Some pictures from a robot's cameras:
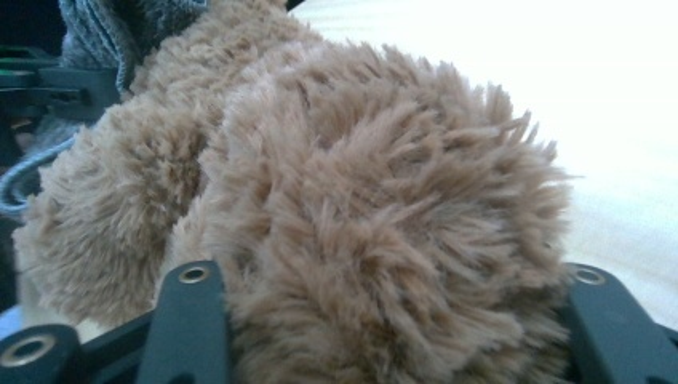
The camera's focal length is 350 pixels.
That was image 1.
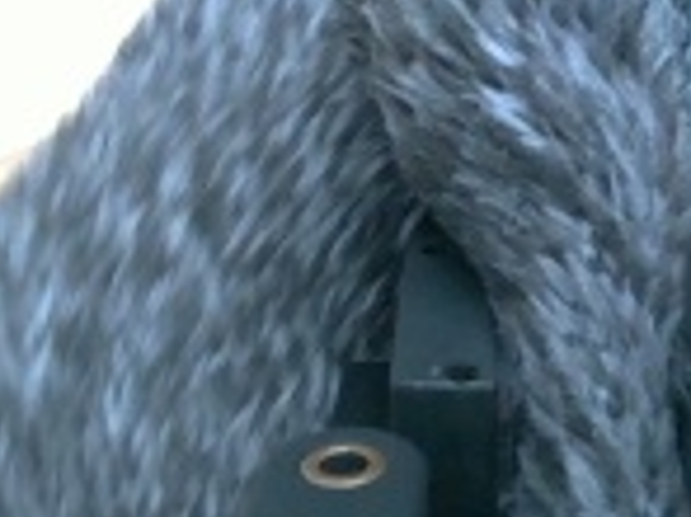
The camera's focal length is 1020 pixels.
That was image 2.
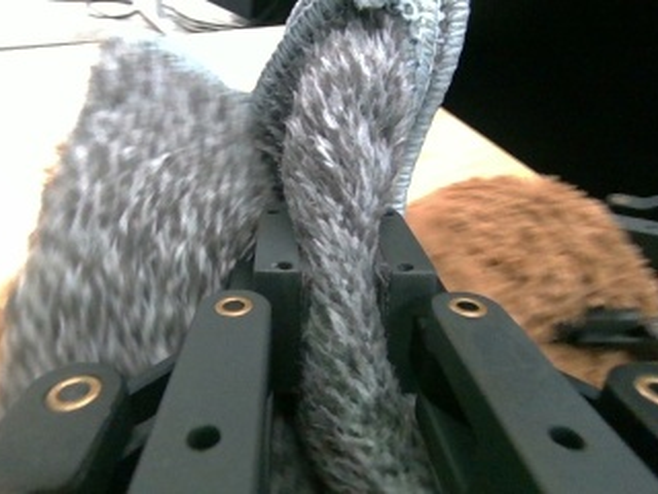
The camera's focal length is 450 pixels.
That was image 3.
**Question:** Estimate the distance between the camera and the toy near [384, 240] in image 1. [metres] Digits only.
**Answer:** 0.066

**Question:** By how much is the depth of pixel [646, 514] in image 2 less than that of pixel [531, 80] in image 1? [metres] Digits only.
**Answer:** 0.163

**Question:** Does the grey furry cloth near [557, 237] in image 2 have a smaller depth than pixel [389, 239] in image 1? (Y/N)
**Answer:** N.

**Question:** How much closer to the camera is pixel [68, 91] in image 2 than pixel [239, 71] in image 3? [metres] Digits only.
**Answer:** 0.182

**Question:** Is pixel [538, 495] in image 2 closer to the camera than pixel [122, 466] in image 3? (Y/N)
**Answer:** N.

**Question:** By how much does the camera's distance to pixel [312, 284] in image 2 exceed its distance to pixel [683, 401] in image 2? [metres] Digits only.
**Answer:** 0.039

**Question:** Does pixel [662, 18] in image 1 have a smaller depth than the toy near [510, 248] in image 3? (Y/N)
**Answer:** N.

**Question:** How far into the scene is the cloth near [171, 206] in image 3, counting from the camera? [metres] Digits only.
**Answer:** 0.107

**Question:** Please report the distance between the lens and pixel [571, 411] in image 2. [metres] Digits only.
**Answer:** 0.083

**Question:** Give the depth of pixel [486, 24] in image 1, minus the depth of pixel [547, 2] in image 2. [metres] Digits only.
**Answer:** 0.229

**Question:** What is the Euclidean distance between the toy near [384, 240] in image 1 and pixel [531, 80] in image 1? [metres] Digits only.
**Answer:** 0.234

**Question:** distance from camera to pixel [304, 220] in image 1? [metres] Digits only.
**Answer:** 0.069

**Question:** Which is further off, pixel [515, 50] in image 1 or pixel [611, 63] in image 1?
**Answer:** pixel [515, 50] in image 1

